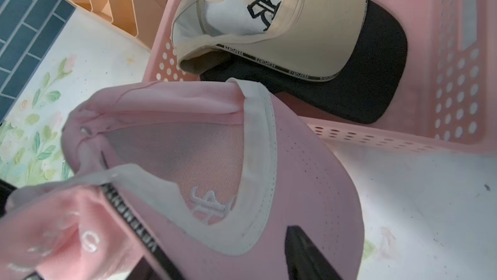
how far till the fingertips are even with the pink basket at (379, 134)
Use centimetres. 9.7
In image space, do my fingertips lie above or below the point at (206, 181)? below
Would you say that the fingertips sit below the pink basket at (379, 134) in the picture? yes
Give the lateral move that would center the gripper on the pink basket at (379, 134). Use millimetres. 133 right
